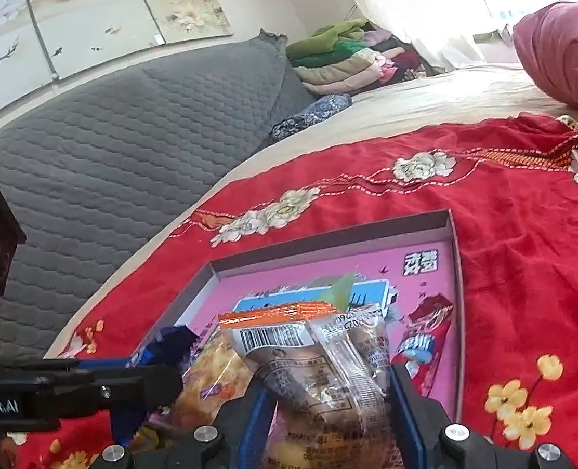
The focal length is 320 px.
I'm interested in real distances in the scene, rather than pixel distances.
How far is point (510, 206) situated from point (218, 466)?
12.08 inches

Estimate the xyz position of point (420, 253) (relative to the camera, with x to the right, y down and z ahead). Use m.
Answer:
(0.119, 0.015, 0.273)

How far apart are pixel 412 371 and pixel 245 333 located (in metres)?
0.096

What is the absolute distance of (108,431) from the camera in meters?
0.230

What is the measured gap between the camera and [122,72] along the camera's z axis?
3.048ft

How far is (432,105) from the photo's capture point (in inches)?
31.32

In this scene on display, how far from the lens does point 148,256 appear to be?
0.653m

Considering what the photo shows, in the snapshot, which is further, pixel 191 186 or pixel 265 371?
pixel 191 186

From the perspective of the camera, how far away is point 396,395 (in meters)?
0.088

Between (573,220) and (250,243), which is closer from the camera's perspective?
(573,220)

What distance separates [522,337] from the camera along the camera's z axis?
148mm

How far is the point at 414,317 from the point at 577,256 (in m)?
0.149

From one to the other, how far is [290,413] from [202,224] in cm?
59.5

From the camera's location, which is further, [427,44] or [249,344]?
[427,44]

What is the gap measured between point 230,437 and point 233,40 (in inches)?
81.53

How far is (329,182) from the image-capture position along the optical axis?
531mm

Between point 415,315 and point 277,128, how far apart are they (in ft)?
4.167

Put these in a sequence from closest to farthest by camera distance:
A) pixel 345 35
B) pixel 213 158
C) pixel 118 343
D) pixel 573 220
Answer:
pixel 573 220 → pixel 118 343 → pixel 213 158 → pixel 345 35

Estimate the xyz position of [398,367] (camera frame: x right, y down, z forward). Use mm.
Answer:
(38, 47, 101)

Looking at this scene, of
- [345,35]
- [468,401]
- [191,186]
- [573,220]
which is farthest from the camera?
[345,35]

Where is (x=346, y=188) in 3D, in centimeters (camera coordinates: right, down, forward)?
(8.3, -6.8, 46.2)

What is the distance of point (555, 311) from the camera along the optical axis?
0.145 m

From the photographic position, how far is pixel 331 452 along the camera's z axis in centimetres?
8.9
